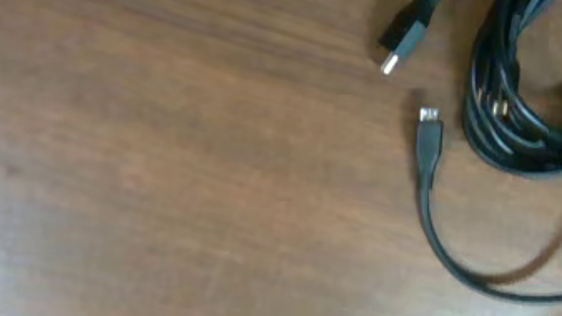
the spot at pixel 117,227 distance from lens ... 299 millimetres
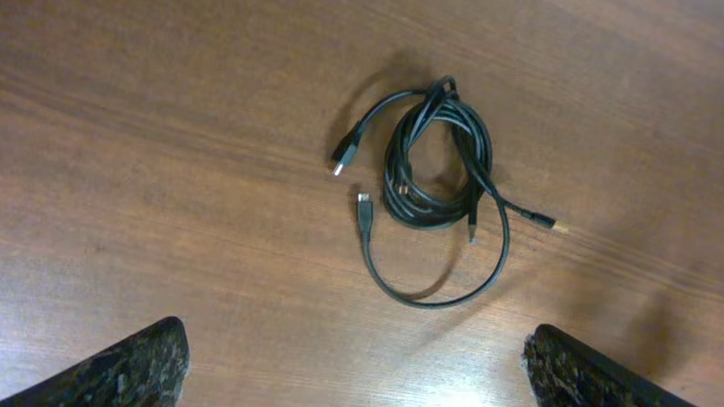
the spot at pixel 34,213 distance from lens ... 297 millimetres
